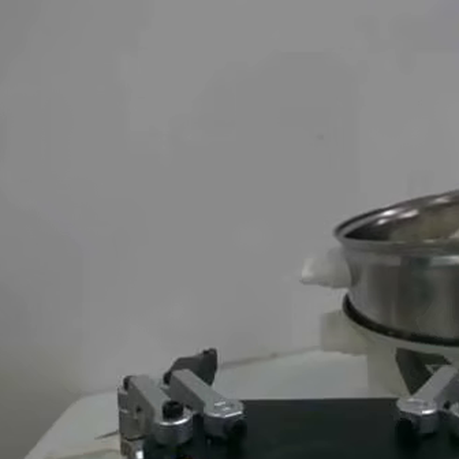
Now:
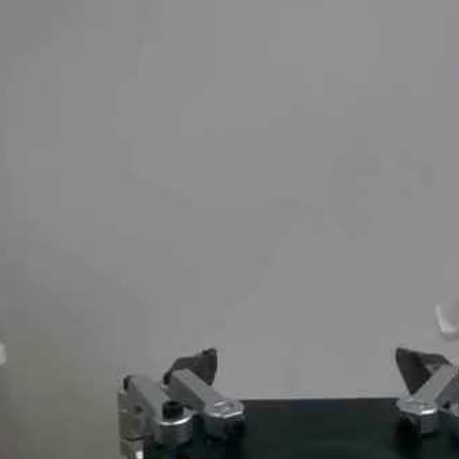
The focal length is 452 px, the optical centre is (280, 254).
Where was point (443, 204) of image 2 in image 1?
[336, 169]
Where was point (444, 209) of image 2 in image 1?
[338, 174]
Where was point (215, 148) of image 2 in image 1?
[111, 121]
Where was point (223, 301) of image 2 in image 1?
[131, 274]
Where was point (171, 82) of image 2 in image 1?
[60, 55]
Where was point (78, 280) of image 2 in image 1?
out of view
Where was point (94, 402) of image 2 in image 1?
[8, 384]
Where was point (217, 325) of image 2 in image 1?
[128, 298]
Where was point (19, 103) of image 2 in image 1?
out of view
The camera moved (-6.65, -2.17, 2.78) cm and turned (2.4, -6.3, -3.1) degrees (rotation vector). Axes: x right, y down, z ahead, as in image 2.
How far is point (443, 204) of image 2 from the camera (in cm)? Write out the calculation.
In image 1: (336, 169)
Lens distortion: small
Without the rotation = (336, 169) rotated by (-2.4, 6.3, 3.1) degrees = (391, 191)
Parallax in x = 391 - 443 = -52 px
Pixels from centre = 391 - 280 = 111 px
Depth = (focal length * move right - pixels from centre * move ahead) / parallax = (452 * (-6.65) - 111 * 2.78) / (-52) = (-3005.8 - 308.58) / (-52) = -3314.38 / (-52) = 63.7 cm
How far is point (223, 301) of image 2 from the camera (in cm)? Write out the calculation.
In image 1: (131, 274)
Lens distortion: small
Without the rotation = (131, 274) rotated by (-2.4, 6.3, 3.1) degrees = (183, 286)
Parallax in x = 183 - 223 = -40 px
Pixels from centre = 183 - 280 = -97 px
Depth = (focal length * move right - pixels from centre * move ahead) / parallax = (452 * (-6.65) - (-97) * 2.78) / (-40) = (-3005.8 - (-269.66)) / (-40) = -2736.14 / (-40) = 68.4 cm
